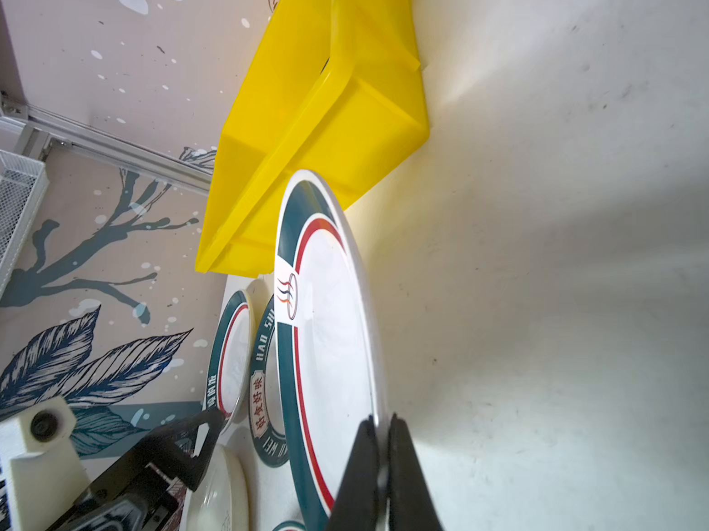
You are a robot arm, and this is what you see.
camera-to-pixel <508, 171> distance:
0.176m
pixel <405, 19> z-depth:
0.276m
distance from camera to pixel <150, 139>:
0.669m
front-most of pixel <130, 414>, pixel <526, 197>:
pixel <526, 197>
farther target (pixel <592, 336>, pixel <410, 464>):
pixel <592, 336>
